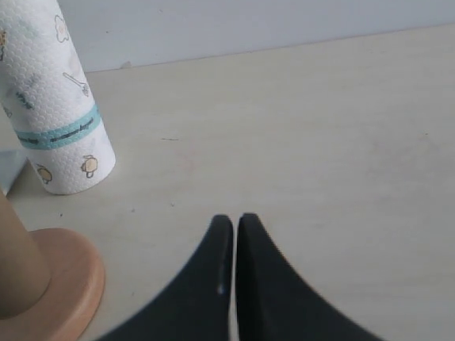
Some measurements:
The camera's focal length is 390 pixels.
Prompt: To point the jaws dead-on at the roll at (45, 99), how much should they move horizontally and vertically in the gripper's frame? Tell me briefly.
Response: The gripper should go 17.7 centimeters left and 2.3 centimeters down.

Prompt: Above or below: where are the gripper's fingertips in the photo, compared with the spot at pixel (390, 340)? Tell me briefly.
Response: In the photo, the gripper's fingertips are above the spot at pixel (390, 340).

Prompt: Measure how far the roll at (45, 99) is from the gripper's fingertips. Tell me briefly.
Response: 31.6 centimeters in a straight line.

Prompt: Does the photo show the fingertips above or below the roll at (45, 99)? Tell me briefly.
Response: In the photo, the fingertips are below the roll at (45, 99).

